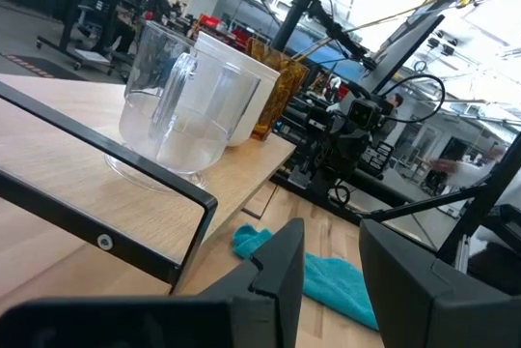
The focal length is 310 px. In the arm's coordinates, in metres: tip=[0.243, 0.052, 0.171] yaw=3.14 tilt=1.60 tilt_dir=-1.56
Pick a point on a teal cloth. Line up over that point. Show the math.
Teal cloth: at (335, 286)
Going straight down, the gripper lands: below the picture
Error right in the picture ≈ 0.144 m
Error up in the picture ≈ 0.288 m
Picture right, in the arm's axes = (cos(yaw), sin(yaw)) = (cos(3.14), sin(3.14)) = (-1.000, 0.002)
Picture up, in the arm's axes = (-sin(yaw), cos(yaw)) = (-0.002, -1.000)
Move = error right * picture right + error up * picture up = 0.144 * (-1.000, 0.002) + 0.288 * (-0.002, -1.000) = (-0.145, -0.288) m
Goal = tip + move = (0.243, 0.052) + (-0.145, -0.288) = (0.098, -0.236) m
Length of the move = sqrt((-0.145)^2 + (-0.288)^2) = 0.322 m
Lined up to begin with (within 0.02 m)? 0.322 >= 0.02, so no
